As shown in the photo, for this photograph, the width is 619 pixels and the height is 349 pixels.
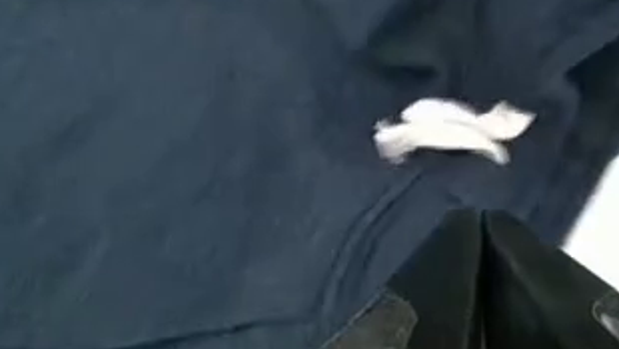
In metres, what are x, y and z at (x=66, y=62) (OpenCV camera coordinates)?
(-0.082, -0.039, 0.235)

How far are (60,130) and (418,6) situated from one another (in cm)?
13.0

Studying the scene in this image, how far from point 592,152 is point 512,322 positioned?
0.538 ft

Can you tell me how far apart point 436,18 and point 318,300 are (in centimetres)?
11.3

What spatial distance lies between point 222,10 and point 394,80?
6.9 cm

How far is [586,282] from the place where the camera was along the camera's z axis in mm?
74

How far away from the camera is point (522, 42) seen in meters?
0.231

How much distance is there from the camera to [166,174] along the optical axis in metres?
0.220

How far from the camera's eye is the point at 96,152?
0.731 feet

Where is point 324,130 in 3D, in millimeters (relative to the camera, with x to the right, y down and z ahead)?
(6, -15, 225)

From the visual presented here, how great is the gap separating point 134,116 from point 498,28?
0.437 feet

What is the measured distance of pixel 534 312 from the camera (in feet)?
0.229

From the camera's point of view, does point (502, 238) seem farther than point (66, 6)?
No

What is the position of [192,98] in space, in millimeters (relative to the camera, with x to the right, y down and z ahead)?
(-39, -26, 230)

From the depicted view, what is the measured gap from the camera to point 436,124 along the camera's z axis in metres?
0.219

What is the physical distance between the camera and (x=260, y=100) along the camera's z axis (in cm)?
23.0

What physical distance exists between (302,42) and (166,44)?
48mm

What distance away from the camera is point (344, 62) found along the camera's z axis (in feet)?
0.769

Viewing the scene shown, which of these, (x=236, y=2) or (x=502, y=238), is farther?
(x=236, y=2)

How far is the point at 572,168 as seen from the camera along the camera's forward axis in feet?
0.715
